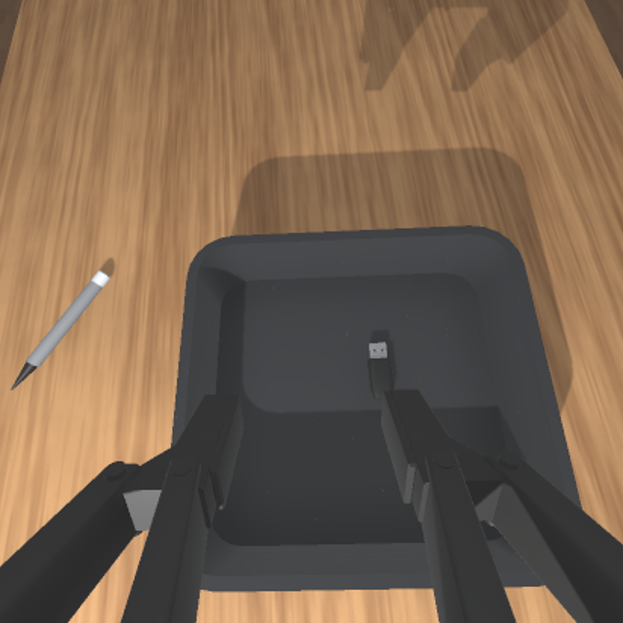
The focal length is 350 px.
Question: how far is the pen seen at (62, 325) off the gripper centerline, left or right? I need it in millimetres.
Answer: Just about 190 mm to the left.

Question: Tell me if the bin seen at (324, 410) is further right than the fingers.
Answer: yes

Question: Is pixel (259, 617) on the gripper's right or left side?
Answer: Left.

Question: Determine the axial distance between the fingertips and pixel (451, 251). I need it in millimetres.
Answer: 157 mm along the approach axis.

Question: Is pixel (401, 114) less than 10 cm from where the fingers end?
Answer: no

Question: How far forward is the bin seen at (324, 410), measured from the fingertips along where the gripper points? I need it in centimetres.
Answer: 11.2 cm ahead.

